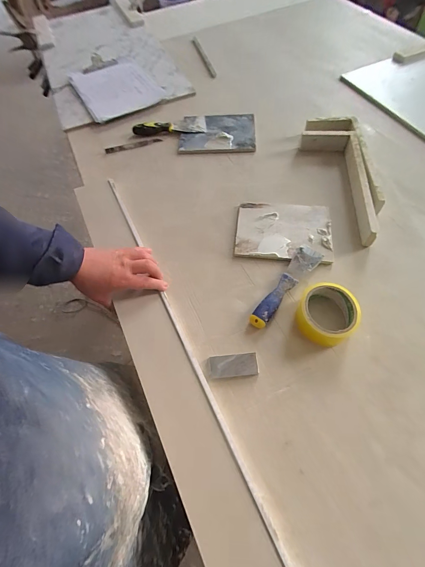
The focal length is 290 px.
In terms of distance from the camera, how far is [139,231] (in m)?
0.633

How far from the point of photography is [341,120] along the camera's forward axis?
0.687 m

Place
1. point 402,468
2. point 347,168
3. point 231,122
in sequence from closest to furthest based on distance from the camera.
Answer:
point 402,468 → point 347,168 → point 231,122

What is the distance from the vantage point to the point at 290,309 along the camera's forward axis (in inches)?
20.23

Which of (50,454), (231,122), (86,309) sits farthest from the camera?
(86,309)

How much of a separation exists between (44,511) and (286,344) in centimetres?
37.3

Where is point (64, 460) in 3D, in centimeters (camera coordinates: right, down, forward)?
(-12.5, 14.9, 24.7)

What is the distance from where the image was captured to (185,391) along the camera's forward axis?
45.6 cm

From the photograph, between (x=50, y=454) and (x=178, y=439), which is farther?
(x=178, y=439)

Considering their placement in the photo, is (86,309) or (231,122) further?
(86,309)

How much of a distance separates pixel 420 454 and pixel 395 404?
6.6cm

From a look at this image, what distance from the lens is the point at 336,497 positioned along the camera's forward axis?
1.275 feet

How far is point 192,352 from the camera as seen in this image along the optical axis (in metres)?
0.485

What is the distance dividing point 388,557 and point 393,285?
15.35 inches

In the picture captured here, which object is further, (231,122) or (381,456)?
(231,122)

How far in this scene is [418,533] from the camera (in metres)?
0.364

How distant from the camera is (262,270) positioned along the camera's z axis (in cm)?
56.2

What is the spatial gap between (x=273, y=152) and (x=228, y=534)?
733 millimetres

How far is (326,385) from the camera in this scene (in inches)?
17.82

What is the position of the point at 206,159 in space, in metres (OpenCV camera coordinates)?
(-0.015, -0.310, 0.731)

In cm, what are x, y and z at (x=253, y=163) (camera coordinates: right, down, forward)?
(9.9, -28.8, 70.5)

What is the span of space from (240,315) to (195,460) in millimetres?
231

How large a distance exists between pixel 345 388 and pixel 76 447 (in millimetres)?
376
